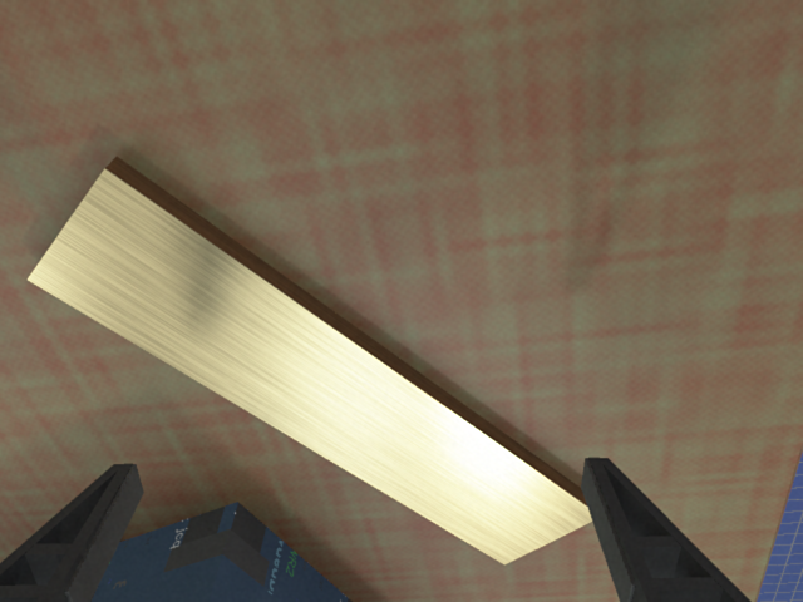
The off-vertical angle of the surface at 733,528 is 90 degrees.
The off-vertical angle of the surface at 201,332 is 90 degrees.
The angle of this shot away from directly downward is 37 degrees.
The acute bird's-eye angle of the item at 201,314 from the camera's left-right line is 43 degrees.
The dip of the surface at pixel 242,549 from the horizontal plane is 90 degrees.
